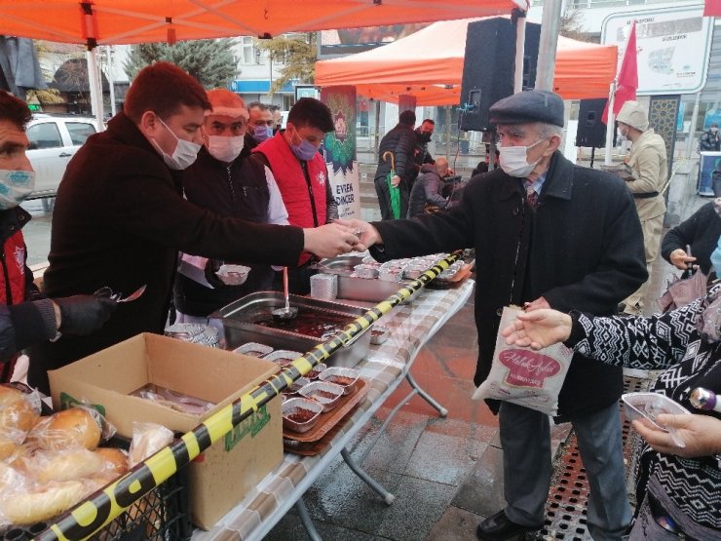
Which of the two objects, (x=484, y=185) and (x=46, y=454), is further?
(x=484, y=185)

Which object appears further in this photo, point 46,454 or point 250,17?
point 250,17

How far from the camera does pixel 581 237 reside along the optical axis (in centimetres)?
225

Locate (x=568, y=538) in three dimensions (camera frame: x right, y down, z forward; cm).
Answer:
(107, 138, 273)

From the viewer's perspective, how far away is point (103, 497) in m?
0.99

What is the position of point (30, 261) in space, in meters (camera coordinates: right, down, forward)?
(-4.61, -0.12, 7.43)

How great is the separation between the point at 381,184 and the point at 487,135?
3.78 m

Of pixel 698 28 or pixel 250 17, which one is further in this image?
pixel 698 28

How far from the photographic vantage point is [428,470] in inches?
131

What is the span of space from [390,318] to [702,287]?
6.02ft

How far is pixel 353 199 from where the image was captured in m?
6.92

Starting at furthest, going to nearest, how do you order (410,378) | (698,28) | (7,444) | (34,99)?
(34,99), (698,28), (410,378), (7,444)

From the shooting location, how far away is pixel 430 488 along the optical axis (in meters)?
3.15

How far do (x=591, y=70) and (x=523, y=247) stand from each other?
5.61 meters

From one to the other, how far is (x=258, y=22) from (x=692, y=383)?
4089mm

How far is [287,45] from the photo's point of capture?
70.3 ft

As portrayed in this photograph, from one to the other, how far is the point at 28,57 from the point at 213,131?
5.96 feet

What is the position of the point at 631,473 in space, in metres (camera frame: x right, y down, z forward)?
(1.61, 1.20, 3.15)

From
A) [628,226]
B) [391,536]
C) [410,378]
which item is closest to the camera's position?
[628,226]

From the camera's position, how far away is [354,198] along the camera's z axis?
694cm

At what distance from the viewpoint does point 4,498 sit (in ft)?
3.52

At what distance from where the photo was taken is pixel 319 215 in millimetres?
4074

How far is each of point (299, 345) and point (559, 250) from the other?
119 cm
